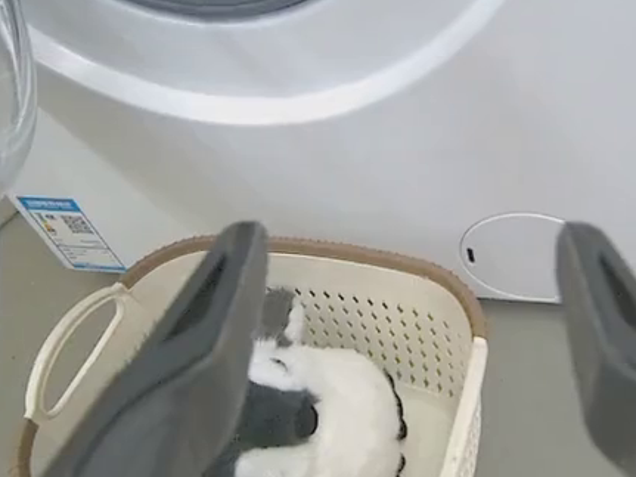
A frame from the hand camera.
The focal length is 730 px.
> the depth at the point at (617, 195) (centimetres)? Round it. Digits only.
49
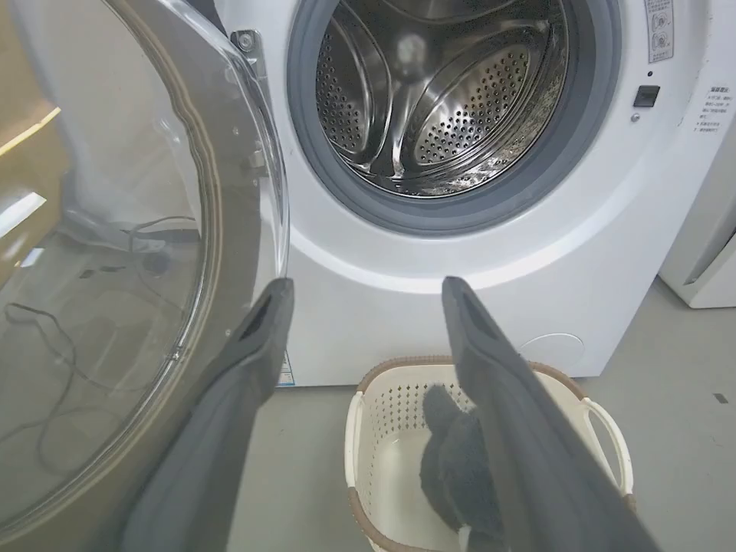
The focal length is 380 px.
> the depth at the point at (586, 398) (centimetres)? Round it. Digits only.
46
